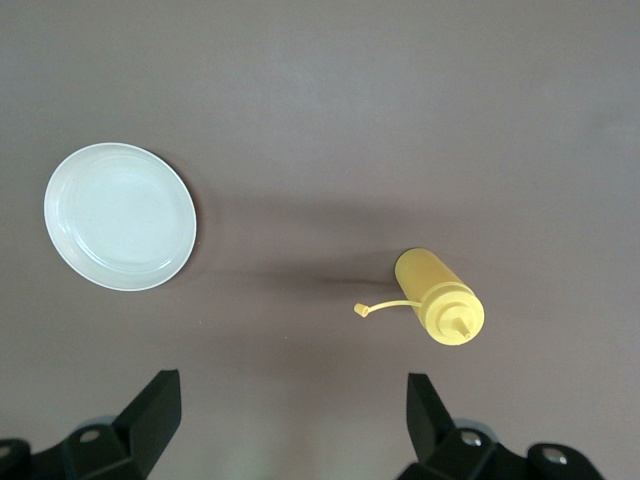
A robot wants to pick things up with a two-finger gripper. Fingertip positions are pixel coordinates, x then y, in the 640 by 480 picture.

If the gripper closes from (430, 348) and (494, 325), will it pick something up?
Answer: No

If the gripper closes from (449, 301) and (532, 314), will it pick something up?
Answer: No

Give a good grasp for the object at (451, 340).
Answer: [[410, 328], [493, 300]]

